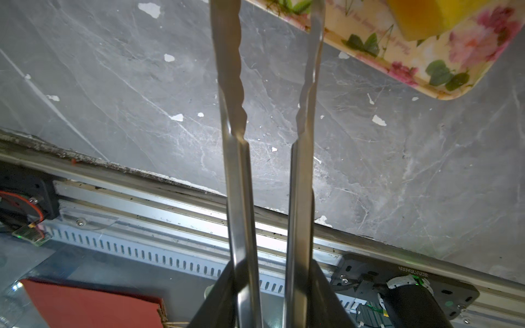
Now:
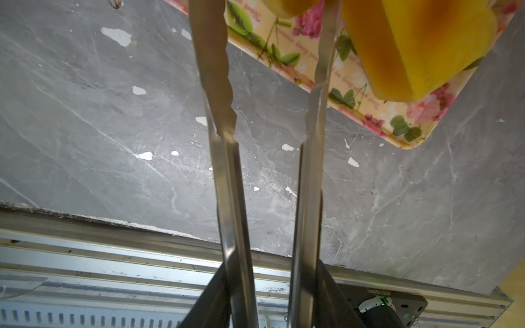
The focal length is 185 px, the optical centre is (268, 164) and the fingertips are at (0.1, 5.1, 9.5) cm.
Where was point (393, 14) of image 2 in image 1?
out of view
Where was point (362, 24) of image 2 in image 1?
out of view
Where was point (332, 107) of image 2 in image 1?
[349, 55]
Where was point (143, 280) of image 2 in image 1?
[183, 228]
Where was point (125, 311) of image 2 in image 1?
[171, 252]
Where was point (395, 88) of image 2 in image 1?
[424, 21]
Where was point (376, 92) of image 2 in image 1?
[404, 32]
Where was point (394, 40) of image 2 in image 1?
out of view
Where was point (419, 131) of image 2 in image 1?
[466, 77]
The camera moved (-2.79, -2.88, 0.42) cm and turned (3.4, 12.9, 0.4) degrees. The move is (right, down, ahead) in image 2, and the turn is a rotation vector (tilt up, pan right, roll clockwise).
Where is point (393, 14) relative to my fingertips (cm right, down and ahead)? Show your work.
In image 1: out of view, so can't triangulate
Estimated depth ≈ 11.8 cm
Right of the camera ≈ 8.0 cm
Down from the camera ≈ -9.0 cm
Offset = (right, down, depth) - fingertips = (8.0, -9.0, 11.8) - (0.1, 5.1, 9.5) = (7.9, -14.1, 2.3) cm
Would the fingertips close on that exact spot? no
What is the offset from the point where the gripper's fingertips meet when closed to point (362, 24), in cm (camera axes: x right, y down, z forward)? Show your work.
In image 1: out of view, so can't triangulate
Estimated depth ≈ 13.7 cm
Right of the camera ≈ 7.0 cm
Down from the camera ≈ -9.7 cm
Offset = (right, down, depth) - fingertips = (7.0, -9.7, 13.7) - (0.1, 5.1, 9.5) = (6.9, -14.8, 4.2) cm
Would the fingertips close on that exact spot? no
